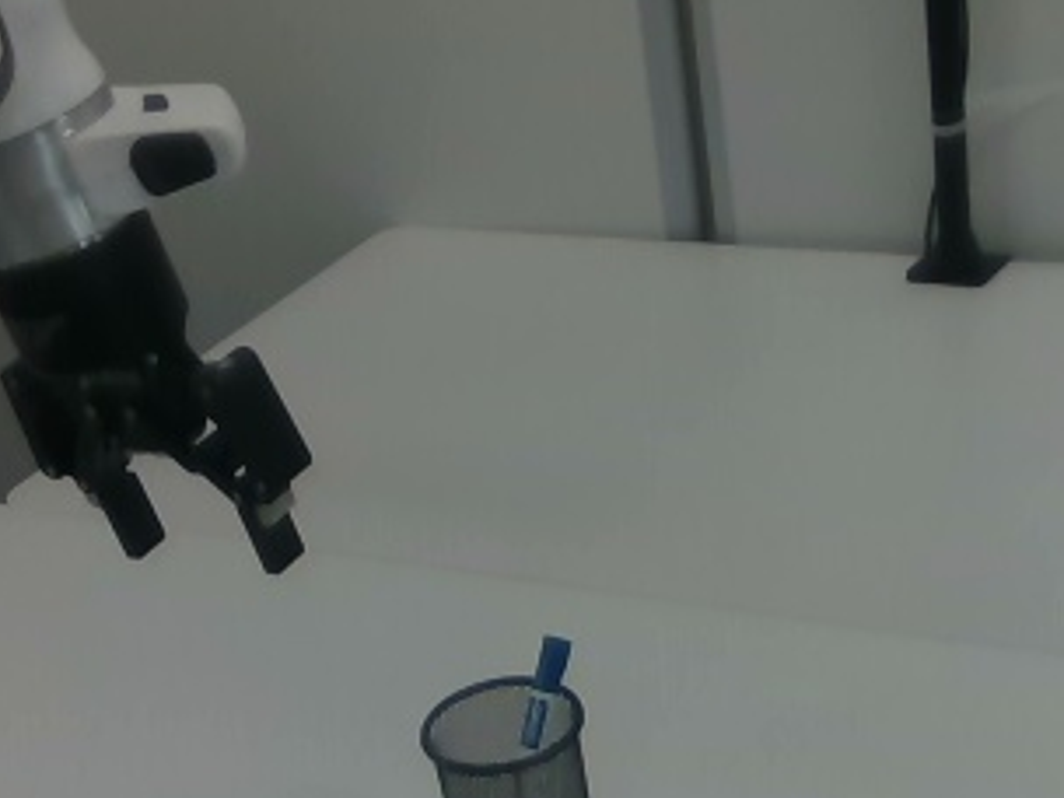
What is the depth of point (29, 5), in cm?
81.8
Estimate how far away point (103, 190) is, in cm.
85.0
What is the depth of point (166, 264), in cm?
90.0
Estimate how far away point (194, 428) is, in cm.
92.8
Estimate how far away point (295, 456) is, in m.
0.92
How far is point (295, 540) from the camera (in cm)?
94.7
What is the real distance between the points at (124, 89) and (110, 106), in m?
0.03
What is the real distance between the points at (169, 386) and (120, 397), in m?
0.03
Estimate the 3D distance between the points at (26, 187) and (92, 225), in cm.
3.0
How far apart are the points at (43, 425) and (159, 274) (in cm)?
11.7
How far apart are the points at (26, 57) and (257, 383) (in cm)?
15.7
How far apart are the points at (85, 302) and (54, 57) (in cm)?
9.7
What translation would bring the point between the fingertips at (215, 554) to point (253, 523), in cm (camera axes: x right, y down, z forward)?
2.7, -1.0, -5.0
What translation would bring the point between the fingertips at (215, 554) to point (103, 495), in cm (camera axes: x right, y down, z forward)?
-5.2, -2.8, 0.1
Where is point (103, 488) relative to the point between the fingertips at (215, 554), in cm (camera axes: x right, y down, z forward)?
-5.2, -3.1, 0.2
